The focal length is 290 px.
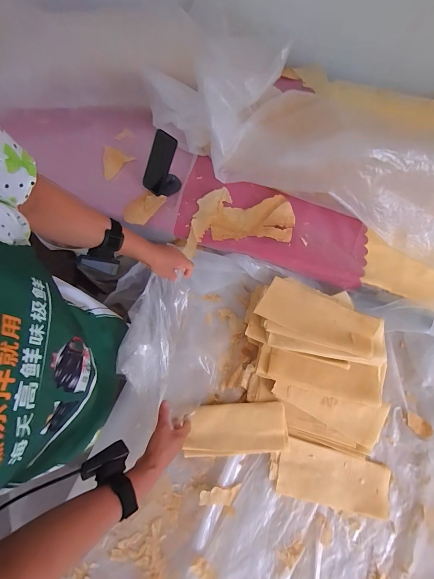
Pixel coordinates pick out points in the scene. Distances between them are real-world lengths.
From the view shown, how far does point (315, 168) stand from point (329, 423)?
644mm

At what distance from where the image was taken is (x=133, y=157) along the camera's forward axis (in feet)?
3.150

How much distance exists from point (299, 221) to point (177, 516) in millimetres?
798

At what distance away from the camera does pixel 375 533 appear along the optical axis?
25.59 inches

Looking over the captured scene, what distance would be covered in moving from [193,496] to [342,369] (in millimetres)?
466

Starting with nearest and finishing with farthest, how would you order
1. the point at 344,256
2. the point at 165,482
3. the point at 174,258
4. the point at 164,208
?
the point at 174,258 → the point at 165,482 → the point at 344,256 → the point at 164,208

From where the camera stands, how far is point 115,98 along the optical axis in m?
0.920

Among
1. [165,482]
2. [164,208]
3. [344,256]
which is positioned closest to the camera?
[165,482]

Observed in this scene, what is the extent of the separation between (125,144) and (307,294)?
2.570 ft

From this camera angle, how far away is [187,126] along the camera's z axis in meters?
0.847

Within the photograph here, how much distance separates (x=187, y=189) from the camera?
0.900m

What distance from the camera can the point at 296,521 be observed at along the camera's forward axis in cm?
65.0

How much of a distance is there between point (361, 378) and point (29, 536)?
671mm

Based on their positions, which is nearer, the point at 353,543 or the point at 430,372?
the point at 353,543

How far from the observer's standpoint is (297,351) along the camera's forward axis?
2.286ft

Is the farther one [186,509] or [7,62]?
[7,62]

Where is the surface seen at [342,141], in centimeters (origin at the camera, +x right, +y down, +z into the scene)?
(33.1, -39.1, 76.6)

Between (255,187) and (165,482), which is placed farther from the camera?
(255,187)

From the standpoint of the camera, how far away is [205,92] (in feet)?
2.582

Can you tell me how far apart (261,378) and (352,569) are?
1.429 ft

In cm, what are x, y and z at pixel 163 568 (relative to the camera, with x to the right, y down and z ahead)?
(-11.7, 60.9, 63.2)

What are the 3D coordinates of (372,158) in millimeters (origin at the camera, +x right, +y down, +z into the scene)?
(381, -322, 712)

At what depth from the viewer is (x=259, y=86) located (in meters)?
0.722
